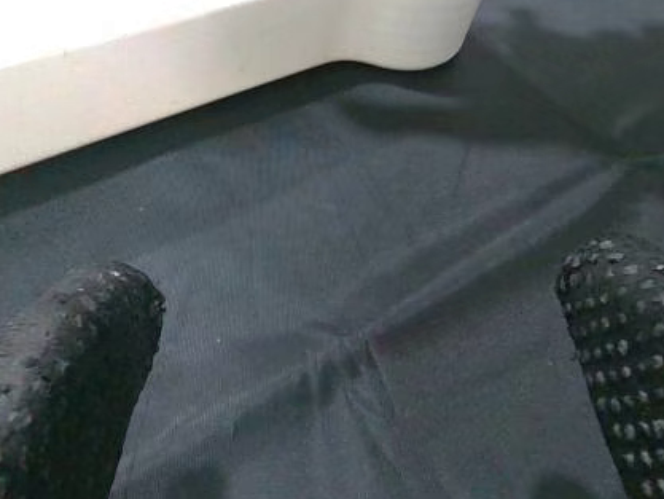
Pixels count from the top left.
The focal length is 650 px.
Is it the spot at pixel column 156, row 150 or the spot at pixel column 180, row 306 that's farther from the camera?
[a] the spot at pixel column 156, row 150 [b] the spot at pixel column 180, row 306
[a] the spot at pixel column 156, row 150
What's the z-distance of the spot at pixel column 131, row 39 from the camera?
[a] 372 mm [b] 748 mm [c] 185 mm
[c] 185 mm
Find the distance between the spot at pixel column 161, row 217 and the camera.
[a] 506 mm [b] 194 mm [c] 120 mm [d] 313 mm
[b] 194 mm
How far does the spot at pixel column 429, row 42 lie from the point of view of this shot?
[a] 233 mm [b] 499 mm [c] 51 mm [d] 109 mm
[a] 233 mm
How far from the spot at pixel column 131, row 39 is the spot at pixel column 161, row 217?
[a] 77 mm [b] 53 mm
[b] 53 mm
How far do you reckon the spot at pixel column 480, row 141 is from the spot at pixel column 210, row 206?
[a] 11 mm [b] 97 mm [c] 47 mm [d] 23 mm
[b] 97 mm
